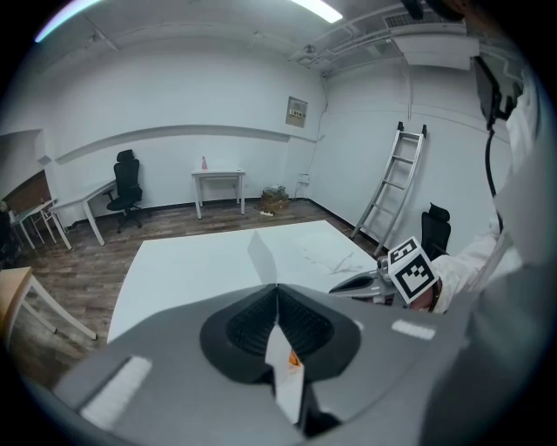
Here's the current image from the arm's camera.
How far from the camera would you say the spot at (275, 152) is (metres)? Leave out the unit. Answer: 2.133
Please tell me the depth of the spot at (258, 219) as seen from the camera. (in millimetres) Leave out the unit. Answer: 1919
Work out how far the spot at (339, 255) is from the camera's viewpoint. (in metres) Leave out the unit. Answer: 0.441
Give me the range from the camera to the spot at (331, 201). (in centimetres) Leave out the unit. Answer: 226.6
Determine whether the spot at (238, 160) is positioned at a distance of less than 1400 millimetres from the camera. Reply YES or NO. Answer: NO.
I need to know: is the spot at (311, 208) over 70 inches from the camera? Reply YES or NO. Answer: YES.
